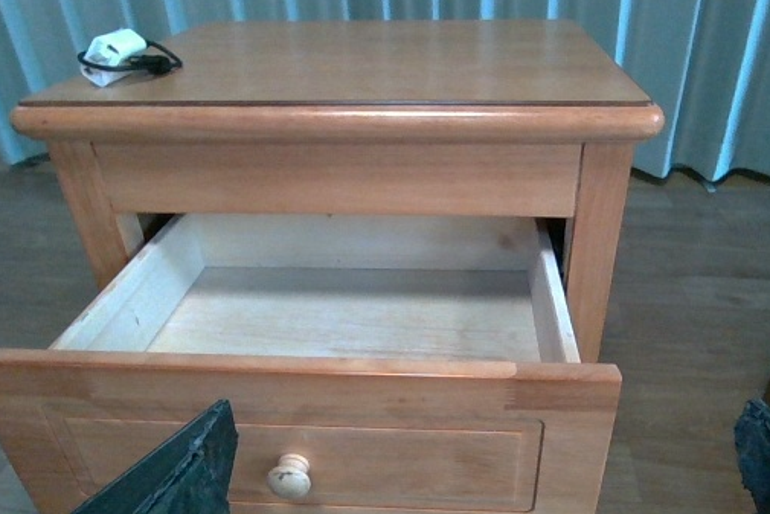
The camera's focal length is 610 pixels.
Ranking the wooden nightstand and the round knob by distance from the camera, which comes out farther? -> The wooden nightstand.
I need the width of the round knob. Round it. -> 2 cm.
